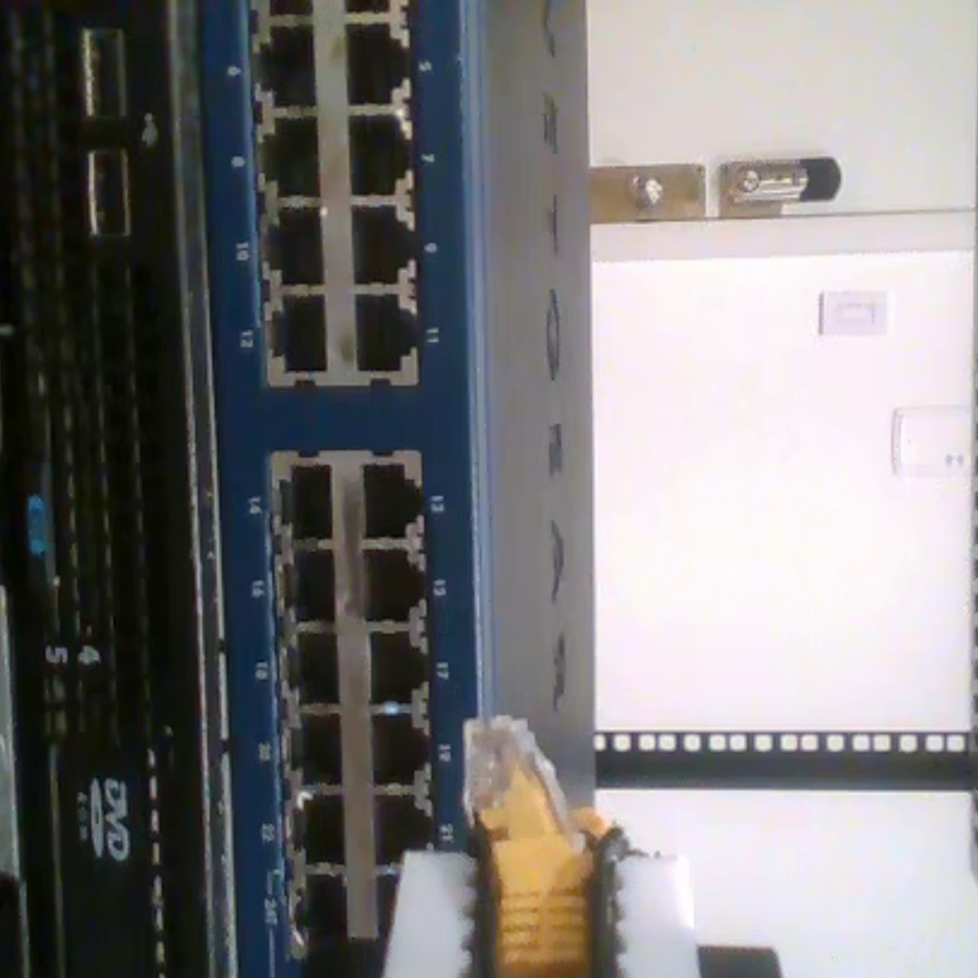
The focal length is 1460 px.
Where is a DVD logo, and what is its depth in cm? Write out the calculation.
Position in the image: (109, 793)
Endpoints: (109, 779), (109, 856)
Apparent size = 856 − 779 = 77 px
Physical size ≈ 1.3 cm
Depth = focal length × physical size / apparent size = 1460 × 1.3 / 77 = 24.6 cm
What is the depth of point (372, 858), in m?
0.251
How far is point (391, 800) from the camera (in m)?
0.250
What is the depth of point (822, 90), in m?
3.246
